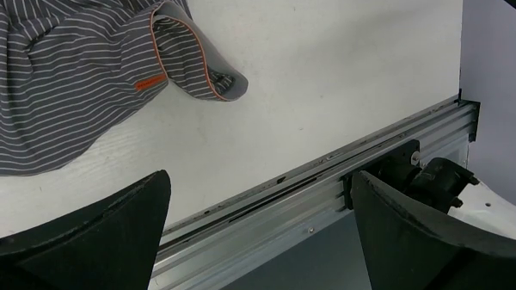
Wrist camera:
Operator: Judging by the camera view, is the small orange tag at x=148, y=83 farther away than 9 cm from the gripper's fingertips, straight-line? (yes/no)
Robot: Yes
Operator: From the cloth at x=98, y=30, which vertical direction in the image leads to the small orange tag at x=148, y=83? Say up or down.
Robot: Down
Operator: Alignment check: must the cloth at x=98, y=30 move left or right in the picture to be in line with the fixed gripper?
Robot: Right
